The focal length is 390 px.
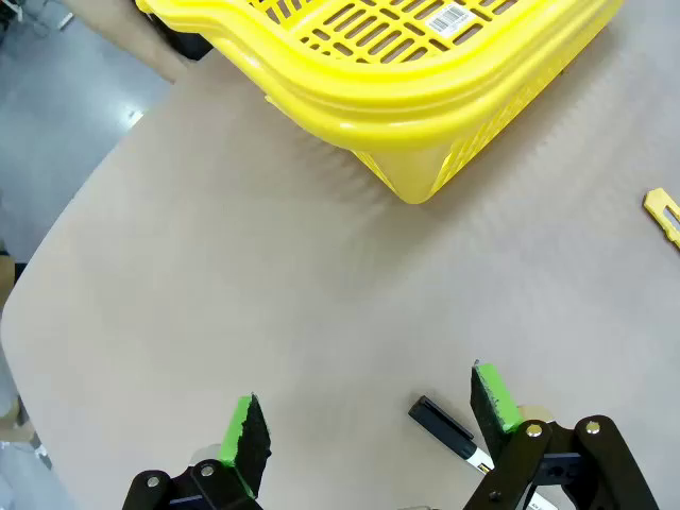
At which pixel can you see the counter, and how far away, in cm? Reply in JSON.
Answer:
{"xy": [267, 288], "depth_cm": 26.2}

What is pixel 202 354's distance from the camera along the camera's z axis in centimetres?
26.5

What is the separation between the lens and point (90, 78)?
1.608m

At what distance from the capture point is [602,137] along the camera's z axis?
0.228m

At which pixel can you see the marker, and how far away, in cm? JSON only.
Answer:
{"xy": [445, 426], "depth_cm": 21.5}

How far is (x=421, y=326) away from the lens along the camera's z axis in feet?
0.780

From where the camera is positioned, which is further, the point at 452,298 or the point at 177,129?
the point at 177,129

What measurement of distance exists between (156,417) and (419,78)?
0.295 meters

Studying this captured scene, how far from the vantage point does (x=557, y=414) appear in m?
0.210

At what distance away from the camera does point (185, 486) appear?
0.084m

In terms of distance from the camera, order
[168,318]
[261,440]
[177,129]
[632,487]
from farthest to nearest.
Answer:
[177,129], [168,318], [261,440], [632,487]

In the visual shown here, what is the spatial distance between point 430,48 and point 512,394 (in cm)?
25.4

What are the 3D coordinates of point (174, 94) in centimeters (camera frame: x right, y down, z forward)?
(-14.8, -14.8, 30.6)

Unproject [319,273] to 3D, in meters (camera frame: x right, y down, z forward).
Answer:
(-0.012, 0.011, 0.256)

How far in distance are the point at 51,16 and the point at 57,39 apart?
0.497 metres

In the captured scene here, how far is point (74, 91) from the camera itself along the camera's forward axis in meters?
1.620

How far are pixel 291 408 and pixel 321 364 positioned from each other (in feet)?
0.124

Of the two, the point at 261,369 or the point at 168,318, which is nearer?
the point at 261,369

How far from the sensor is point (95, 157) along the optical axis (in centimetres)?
147.3
